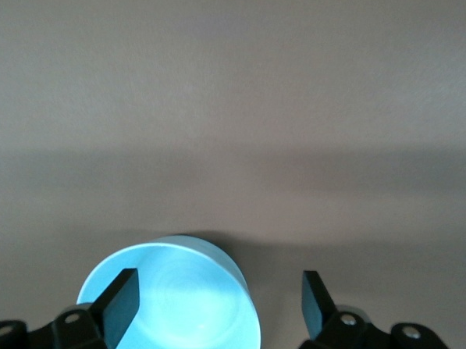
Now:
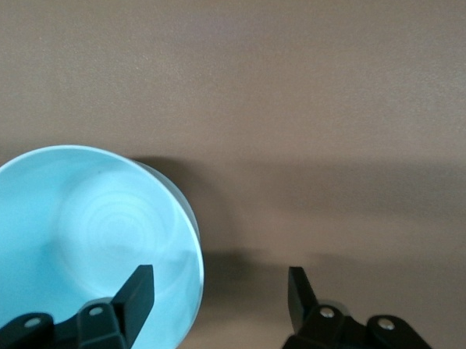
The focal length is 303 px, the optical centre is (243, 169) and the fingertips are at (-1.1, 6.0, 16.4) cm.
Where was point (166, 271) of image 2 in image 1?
[226, 314]
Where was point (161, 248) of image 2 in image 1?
[217, 297]
